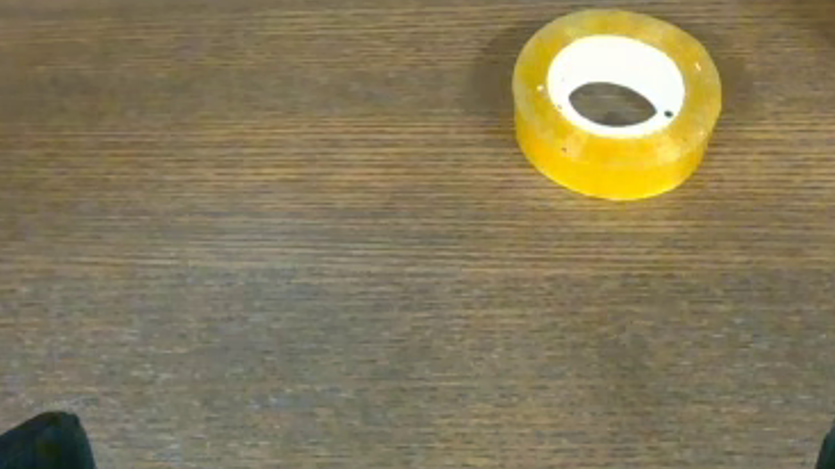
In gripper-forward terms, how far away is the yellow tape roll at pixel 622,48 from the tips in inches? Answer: 5.4 inches
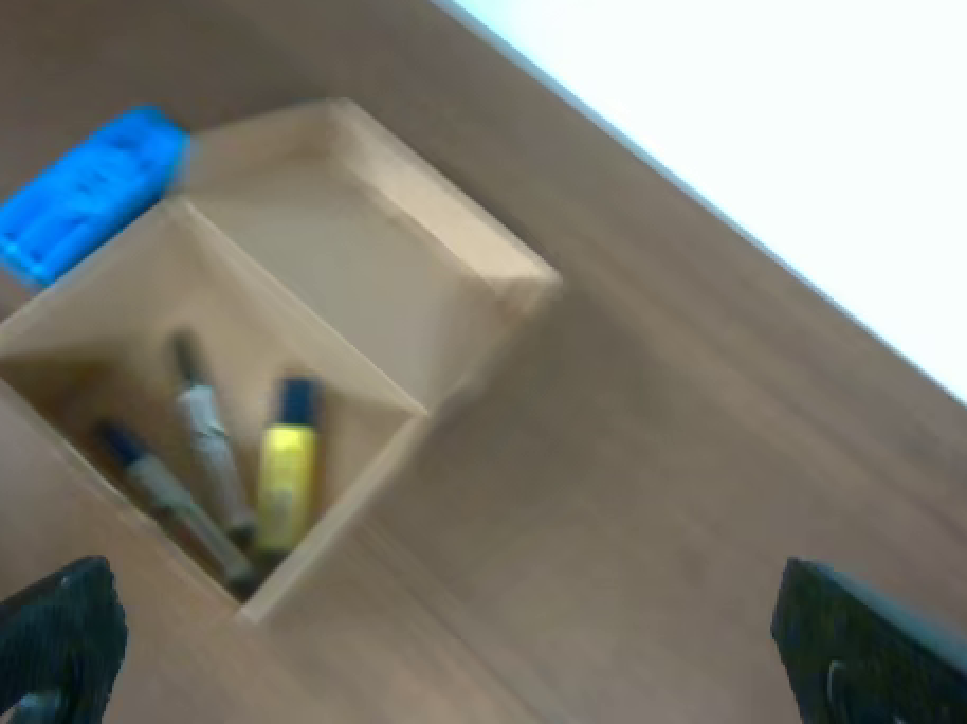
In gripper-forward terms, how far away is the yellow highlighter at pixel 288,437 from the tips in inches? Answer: 11.7 inches
